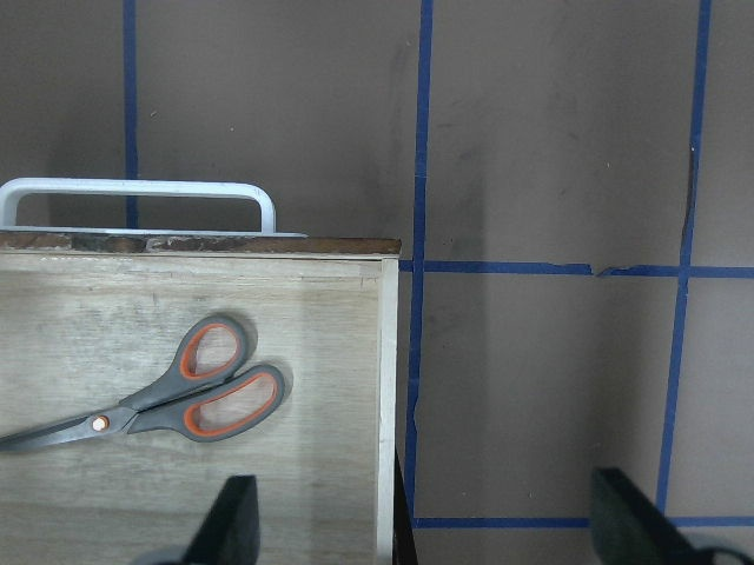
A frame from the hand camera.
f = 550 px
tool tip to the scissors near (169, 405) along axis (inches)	7.5
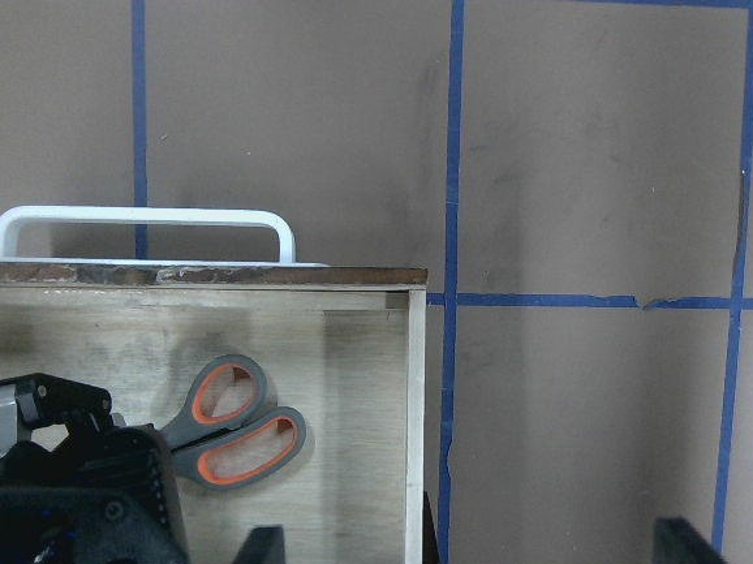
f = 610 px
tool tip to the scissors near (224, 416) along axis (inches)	8.1
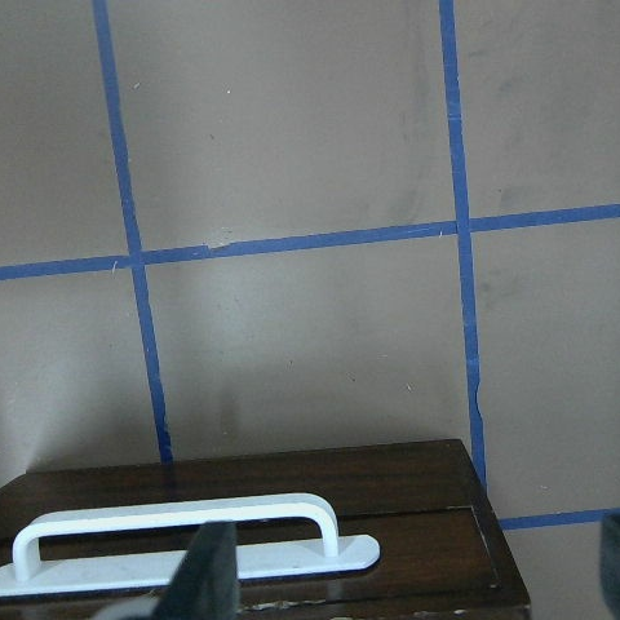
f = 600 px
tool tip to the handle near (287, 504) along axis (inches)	5.5
